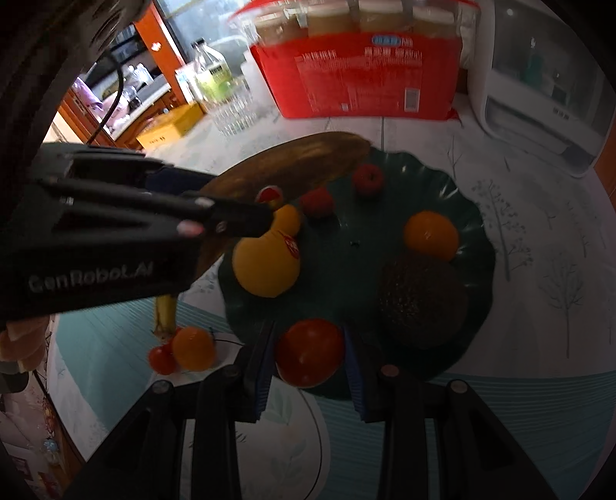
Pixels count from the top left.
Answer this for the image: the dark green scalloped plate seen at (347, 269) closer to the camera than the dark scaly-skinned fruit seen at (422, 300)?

no

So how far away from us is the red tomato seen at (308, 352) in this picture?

101 mm

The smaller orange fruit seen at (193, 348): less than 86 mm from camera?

no

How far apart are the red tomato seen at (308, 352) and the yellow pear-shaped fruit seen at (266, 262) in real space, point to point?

82 mm

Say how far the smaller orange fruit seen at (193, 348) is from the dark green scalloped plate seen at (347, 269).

146 mm

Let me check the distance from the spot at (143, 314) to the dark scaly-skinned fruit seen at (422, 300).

292 mm

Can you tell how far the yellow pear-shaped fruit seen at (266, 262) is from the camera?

165 mm

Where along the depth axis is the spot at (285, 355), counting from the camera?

103 mm

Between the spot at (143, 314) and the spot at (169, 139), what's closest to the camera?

the spot at (143, 314)

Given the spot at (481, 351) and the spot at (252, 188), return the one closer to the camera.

the spot at (252, 188)

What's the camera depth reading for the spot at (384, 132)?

278 mm

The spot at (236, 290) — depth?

194 mm

